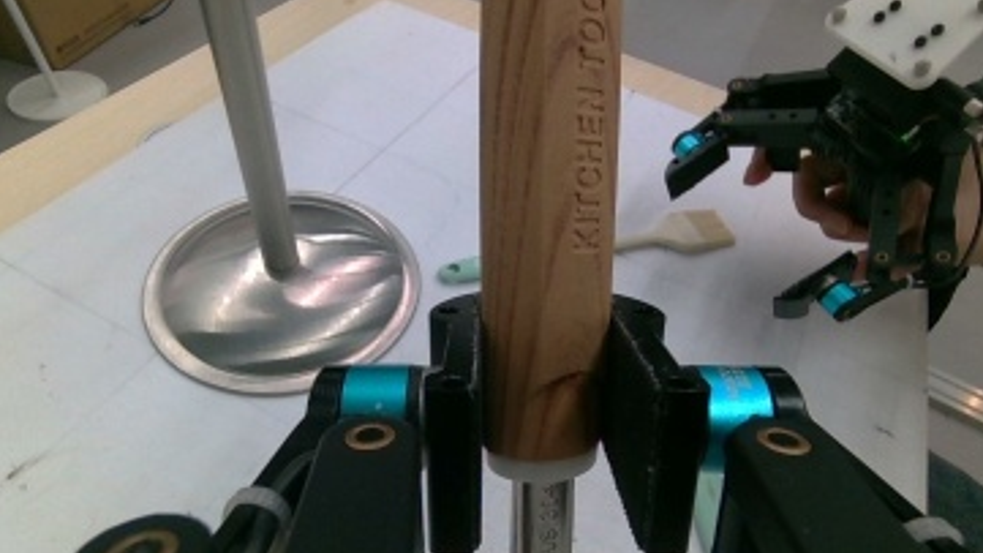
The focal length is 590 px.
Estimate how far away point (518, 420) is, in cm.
9.5
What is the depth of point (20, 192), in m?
0.376
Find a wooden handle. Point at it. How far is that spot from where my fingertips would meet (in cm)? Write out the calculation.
Where the fingertips would meet: at (535, 357), depth: about 11.4 cm
Wooden handle: at (551, 31), depth: about 8.4 cm
Ahead = object depth - fingertip depth = 8.4 - 11.4 = -3.0 cm
Right of the fingertips: about 0.0 cm
Down from the fingertips: about -4.8 cm
Distance = sqrt(ahead^2 + right^2 + down^2) = sqrt((-3.0)^2 + 0.0^2 + (-4.8)^2) = 5.7 cm
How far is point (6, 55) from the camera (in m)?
1.471
